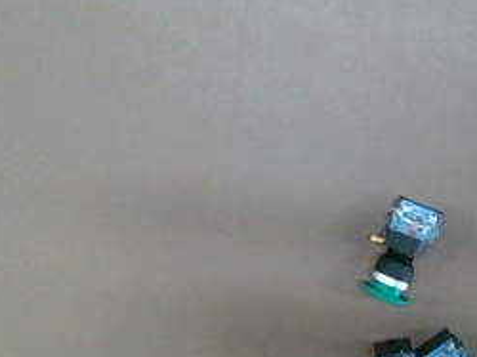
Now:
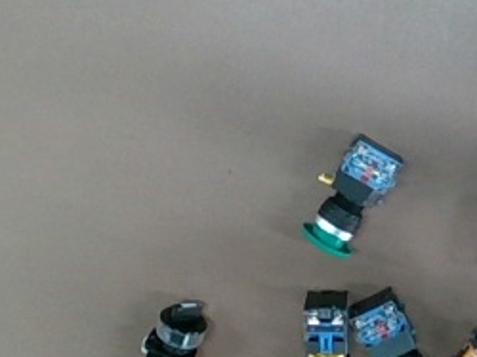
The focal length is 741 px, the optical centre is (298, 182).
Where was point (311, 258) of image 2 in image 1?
[373, 312]
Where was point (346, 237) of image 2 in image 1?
[403, 287]
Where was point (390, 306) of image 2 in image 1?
[450, 343]
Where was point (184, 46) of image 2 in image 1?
[236, 142]
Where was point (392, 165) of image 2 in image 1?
[433, 217]
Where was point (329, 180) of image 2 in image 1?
[380, 239]
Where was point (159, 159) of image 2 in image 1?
[226, 244]
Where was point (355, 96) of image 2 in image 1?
[391, 163]
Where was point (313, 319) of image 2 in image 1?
out of view
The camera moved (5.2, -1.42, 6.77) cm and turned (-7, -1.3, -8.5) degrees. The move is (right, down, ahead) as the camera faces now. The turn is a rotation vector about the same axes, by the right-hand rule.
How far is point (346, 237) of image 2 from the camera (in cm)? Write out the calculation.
Match in image 1: (403, 287)
Lens distortion: small
Corrected for the turn = (403, 287) rotated by (7, 1.3, 8.5) degrees = (409, 212)
Shift in x = 409 - 346 = 63 px
Pixels from centre = 409 - 298 = 111 px
Depth = (focal length * move right - pixels from centre * move ahead) / shift = (741 * 5.2 - 111 * 6.77) / 63 = (3853.2 - 751.47) / 63 = 3101.73 / 63 = 49.2 cm
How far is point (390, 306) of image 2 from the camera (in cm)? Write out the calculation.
Match in image 1: (450, 343)
Lens distortion: small
Corrected for the turn = (450, 343) rotated by (7, 1.3, 8.5) degrees = (446, 272)
Shift in x = 446 - 390 = 56 px
Pixels from centre = 446 - 298 = 148 px
Depth = (focal length * move right - pixels from centre * move ahead) / shift = (741 * 5.2 - 148 * 6.77) / 56 = (3853.2 - 1001.96) / 56 = 2851.24 / 56 = 50.9 cm
